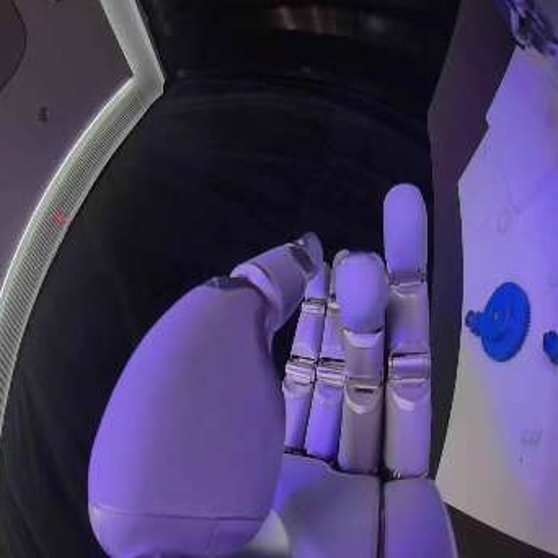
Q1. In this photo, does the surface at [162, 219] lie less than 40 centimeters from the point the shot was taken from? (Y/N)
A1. N

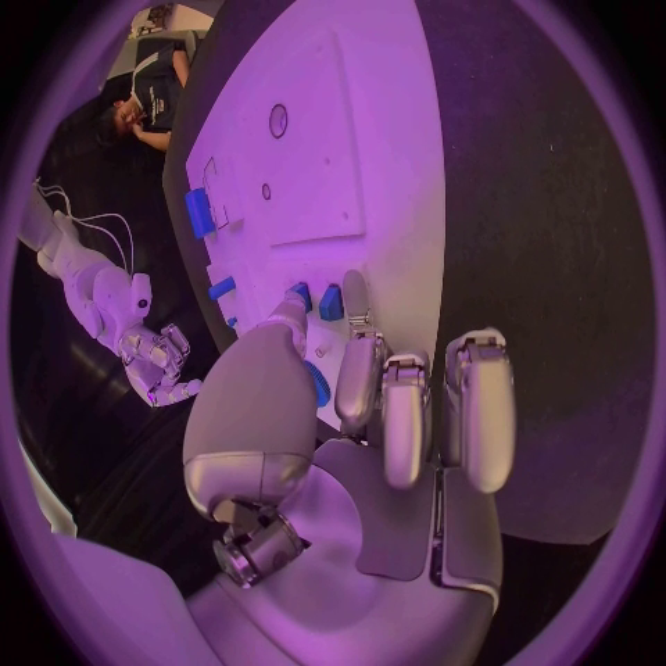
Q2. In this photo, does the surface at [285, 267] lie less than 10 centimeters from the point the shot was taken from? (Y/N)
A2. N

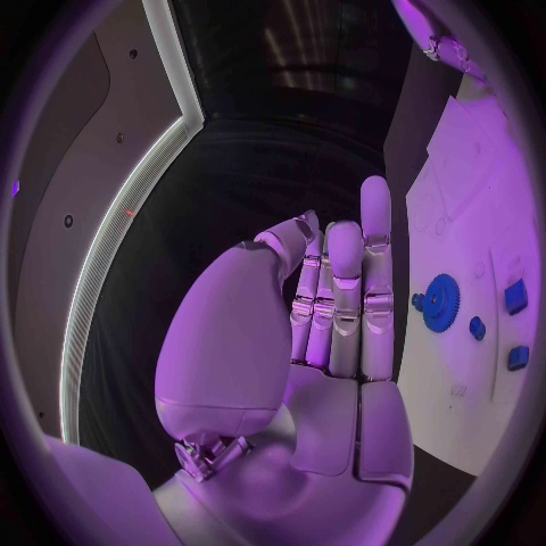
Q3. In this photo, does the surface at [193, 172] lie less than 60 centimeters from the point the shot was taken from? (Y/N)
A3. N

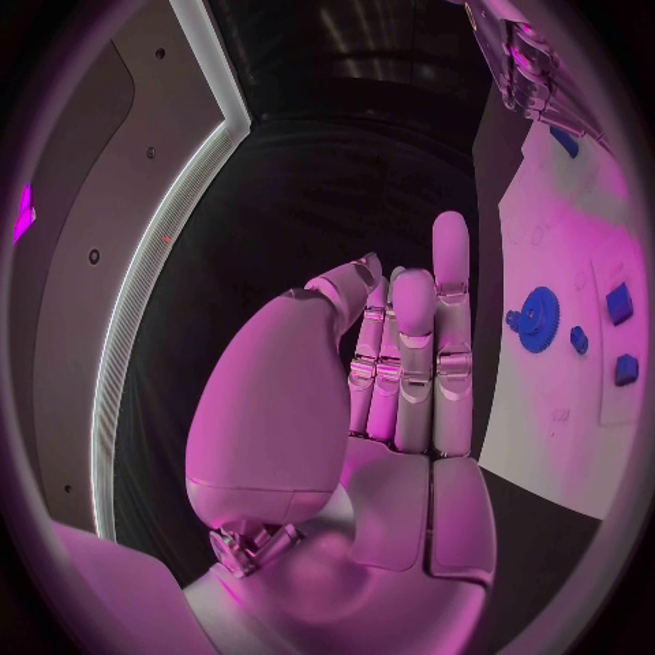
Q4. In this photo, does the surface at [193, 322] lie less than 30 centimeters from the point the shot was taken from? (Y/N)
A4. N

